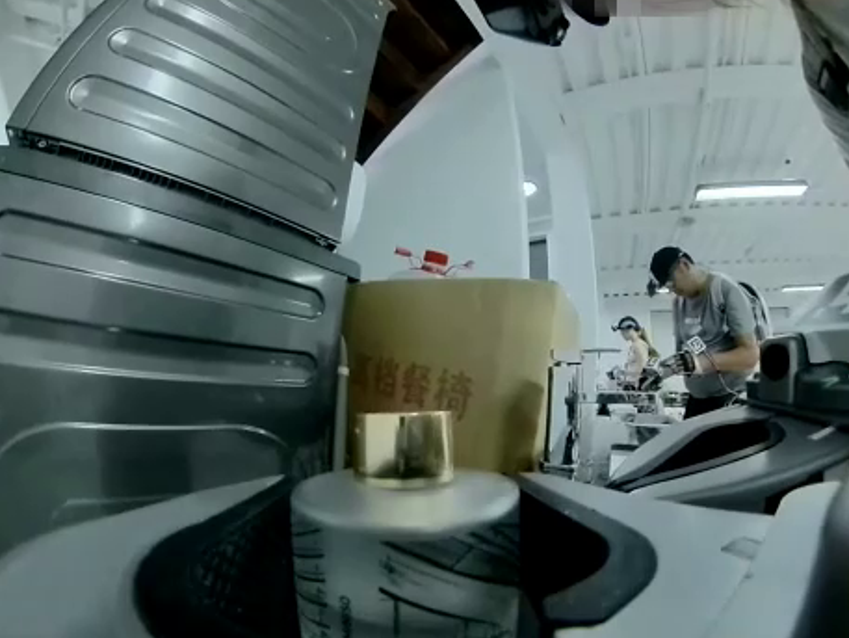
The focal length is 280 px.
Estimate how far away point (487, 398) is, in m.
0.477
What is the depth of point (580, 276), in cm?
154.8
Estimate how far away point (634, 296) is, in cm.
485.2
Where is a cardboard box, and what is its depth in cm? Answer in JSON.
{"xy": [461, 346], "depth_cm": 51.5}
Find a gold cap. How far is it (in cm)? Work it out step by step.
Position in the image: (404, 452)
Edge pixels: (353, 450), (452, 450)
Span in the image = 452 - 353 = 99 px
Physical span ≈ 2.9 cm
Distance = focal length * physical span / span in the image = 280 * 2.9 / 99 = 8.2 cm
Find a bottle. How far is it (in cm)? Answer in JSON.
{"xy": [404, 544], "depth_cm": 5.6}
